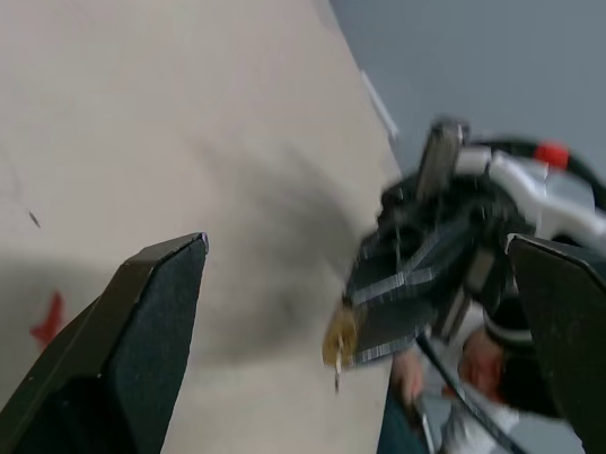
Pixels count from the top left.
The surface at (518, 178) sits one hundred eighty-one millimetres from the camera.
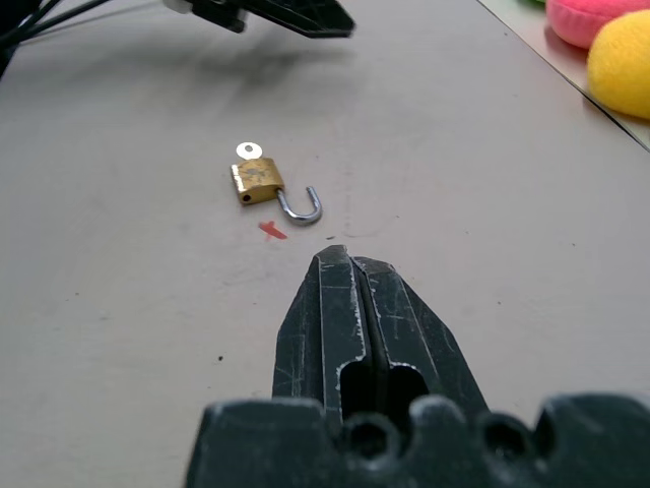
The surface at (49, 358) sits one hundred sixty-three millimetres from the camera.
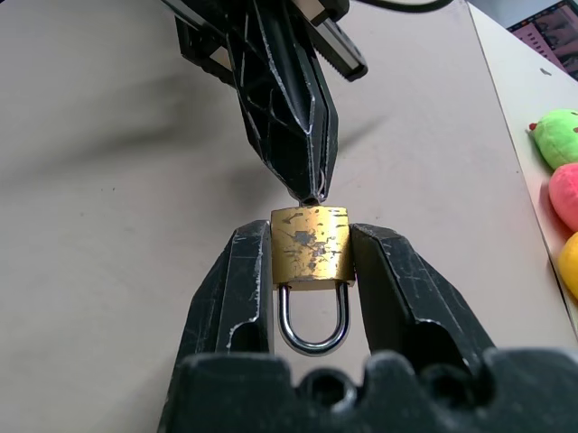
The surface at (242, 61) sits one hundred twenty-three millimetres from the camera.
